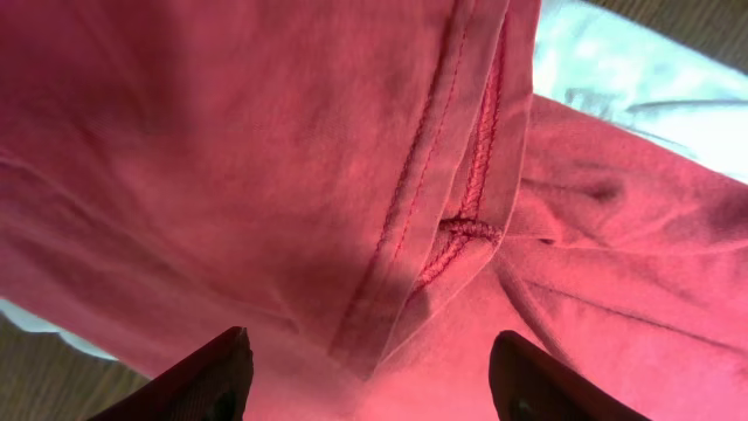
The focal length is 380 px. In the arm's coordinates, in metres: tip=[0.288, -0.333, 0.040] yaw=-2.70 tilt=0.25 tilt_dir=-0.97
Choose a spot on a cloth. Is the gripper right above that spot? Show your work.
Cloth: pixel (271, 176)
Going straight down, the gripper lands at: (374, 299)
Gap right in the image ≈ -0.034 m
Gap up in the image ≈ 0.039 m
Image right, in the arm's axes = (cos(yaw), sin(yaw)) = (cos(-2.70), sin(-2.70)) = (-0.904, -0.427)
Image up, in the arm's axes = (-sin(yaw), cos(yaw)) = (0.427, -0.904)
Move = gap right × image right + gap up × image up = -0.034 × (-0.904, -0.427) + 0.039 × (0.427, -0.904) = (0.047, -0.021) m
Goal = tip + move = (0.288, -0.333) + (0.047, -0.021) = (0.335, -0.354) m
Length of the move = √(0.047² + (-0.021)²) = 0.051 m
Lined up (within 0.02 m)? 0.051 ≥ 0.02, so no
